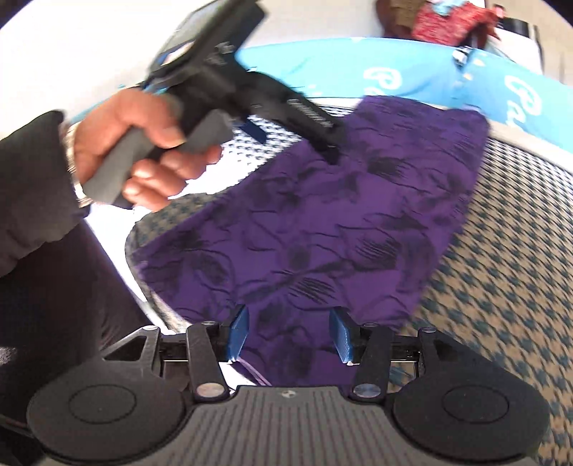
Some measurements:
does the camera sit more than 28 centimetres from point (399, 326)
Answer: Nope.
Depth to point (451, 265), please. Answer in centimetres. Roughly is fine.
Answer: It's roughly 19 centimetres from the lens.
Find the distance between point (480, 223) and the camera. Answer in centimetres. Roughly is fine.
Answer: Estimated at 22 centimetres.
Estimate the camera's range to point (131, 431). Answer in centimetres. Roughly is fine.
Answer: I'd estimate 4 centimetres.
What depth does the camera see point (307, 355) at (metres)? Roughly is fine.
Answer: About 0.16 metres.
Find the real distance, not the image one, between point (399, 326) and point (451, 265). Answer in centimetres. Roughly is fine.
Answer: The distance is about 8 centimetres.
